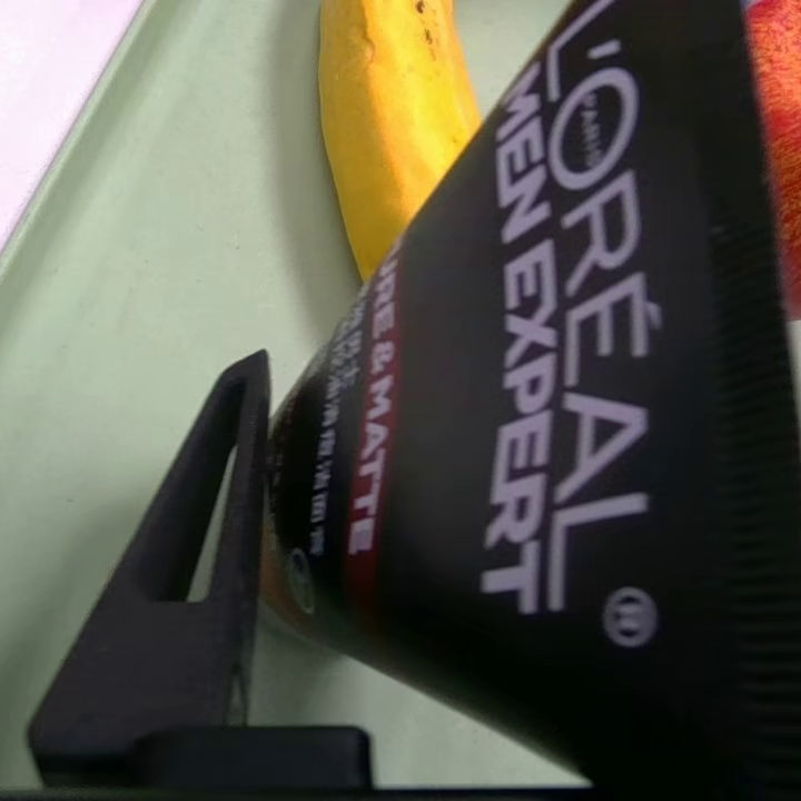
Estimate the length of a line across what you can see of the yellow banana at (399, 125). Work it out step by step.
Physical size ≈ 4.0 cm
Edges: (325, 144), (477, 107)
Size in pixels = √((477 - 325)² + (144 - 107)²) = 156 px
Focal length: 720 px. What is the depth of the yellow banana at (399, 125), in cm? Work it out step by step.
Depth = focal length × physical size / size in pixels = 720 × 4.0 / 156 = 18.5 cm
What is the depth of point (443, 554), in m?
0.064
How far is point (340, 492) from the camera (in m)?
0.082
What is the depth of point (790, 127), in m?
0.154
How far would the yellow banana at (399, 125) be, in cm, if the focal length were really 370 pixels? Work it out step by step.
Depth = focal length × physical size / size in pixels = 370 × 4.0 / 156 = 9.5 cm
